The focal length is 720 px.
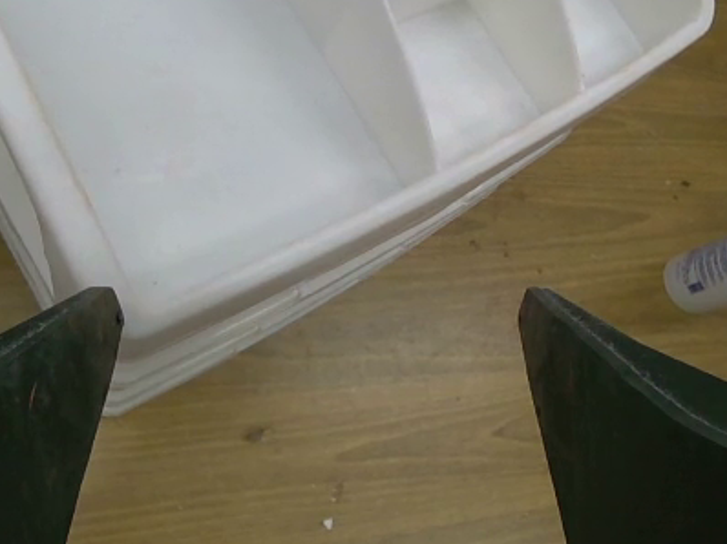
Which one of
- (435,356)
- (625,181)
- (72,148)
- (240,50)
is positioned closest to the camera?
(72,148)

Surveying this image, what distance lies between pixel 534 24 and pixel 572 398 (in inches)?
6.17

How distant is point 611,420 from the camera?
0.103m

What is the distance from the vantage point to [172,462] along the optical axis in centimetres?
36.7

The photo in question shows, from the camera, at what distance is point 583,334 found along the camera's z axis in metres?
0.117

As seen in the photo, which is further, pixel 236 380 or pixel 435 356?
pixel 435 356

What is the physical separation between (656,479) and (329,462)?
32.0 cm

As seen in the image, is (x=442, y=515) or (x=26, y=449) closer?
(x=26, y=449)

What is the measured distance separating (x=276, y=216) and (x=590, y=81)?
0.416ft

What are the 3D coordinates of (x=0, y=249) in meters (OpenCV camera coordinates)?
(-0.188, -0.012, 0.364)

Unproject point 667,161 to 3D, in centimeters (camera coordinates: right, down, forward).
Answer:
(22.9, -8.3, 53.6)

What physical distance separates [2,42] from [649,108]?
0.506 meters

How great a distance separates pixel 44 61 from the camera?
19.3cm

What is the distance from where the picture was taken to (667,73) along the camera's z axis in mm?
563

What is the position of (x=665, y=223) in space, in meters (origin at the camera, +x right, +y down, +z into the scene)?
(0.218, -0.035, 0.519)

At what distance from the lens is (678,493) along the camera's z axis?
0.084 m

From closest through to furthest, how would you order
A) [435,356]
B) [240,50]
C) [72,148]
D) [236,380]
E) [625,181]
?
1. [72,148]
2. [240,50]
3. [236,380]
4. [435,356]
5. [625,181]

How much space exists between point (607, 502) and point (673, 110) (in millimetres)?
517

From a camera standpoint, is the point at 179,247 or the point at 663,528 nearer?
the point at 663,528

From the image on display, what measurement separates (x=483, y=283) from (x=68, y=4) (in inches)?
12.37

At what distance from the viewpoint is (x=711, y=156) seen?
0.553 m

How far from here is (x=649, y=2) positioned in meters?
0.261

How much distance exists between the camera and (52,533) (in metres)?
0.120
